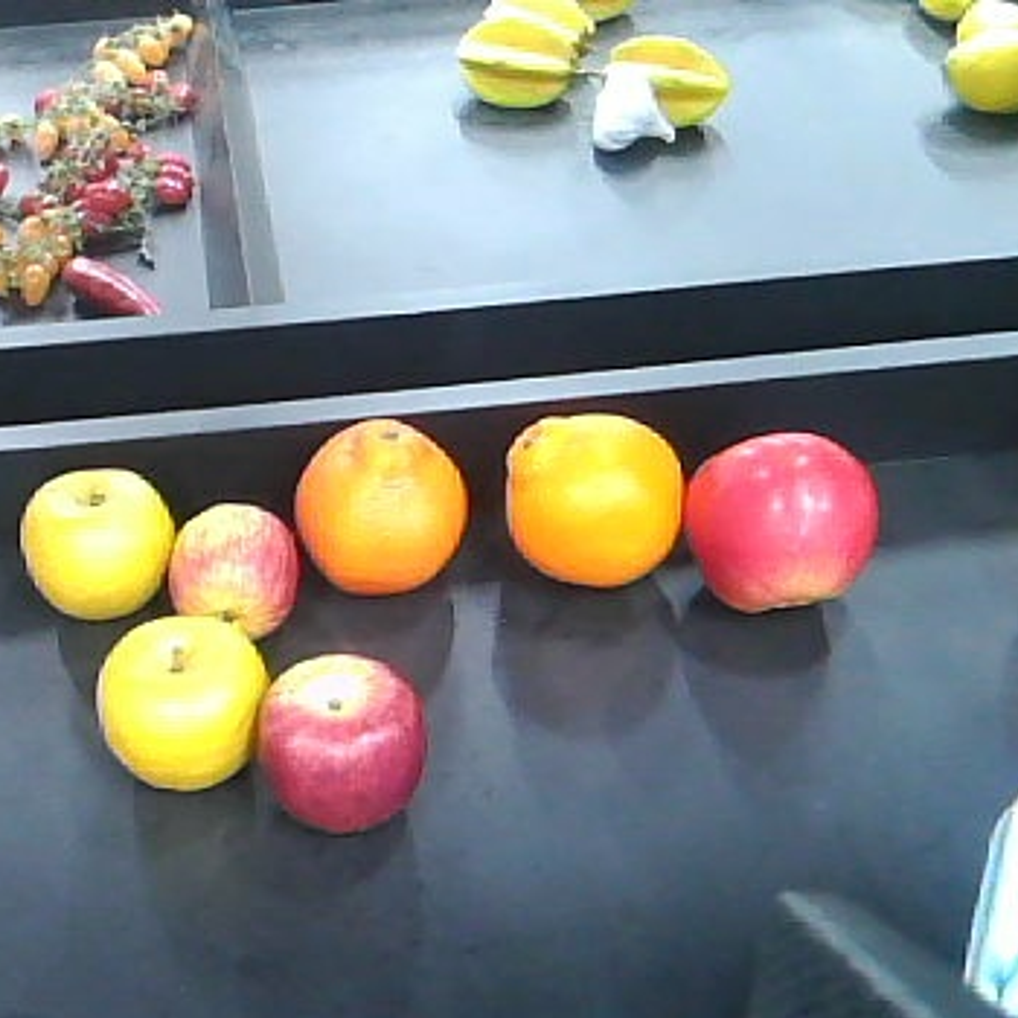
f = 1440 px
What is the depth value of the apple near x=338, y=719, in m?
0.628
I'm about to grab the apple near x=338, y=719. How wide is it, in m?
0.073
